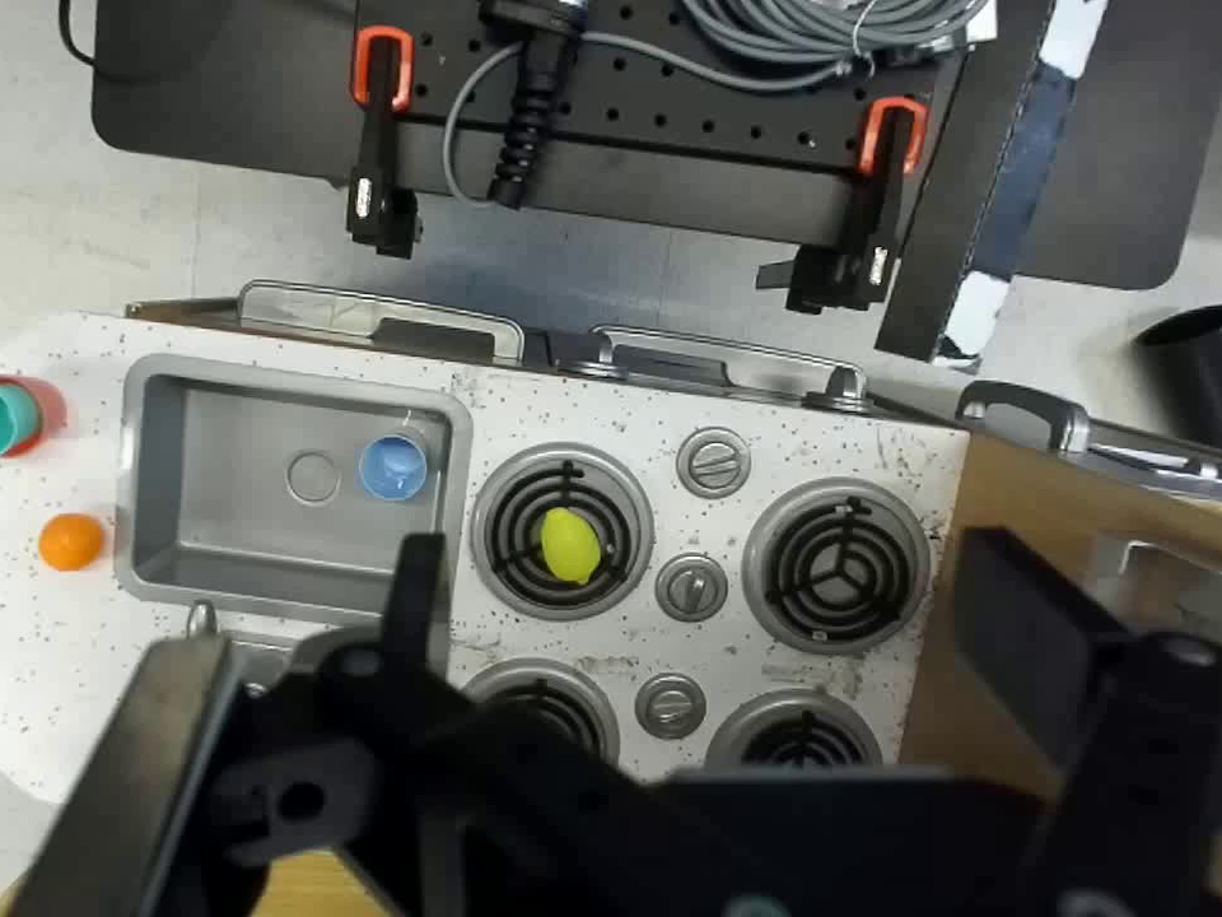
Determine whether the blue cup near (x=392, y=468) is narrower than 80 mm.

Yes

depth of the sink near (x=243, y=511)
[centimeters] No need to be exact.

Close to 74 cm.

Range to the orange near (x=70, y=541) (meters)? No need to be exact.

I'd estimate 0.65 m.

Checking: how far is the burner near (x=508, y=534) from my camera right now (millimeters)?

Around 670 mm.

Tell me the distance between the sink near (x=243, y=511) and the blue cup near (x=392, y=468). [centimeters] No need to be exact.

Approximately 16 cm.

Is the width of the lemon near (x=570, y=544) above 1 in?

Yes

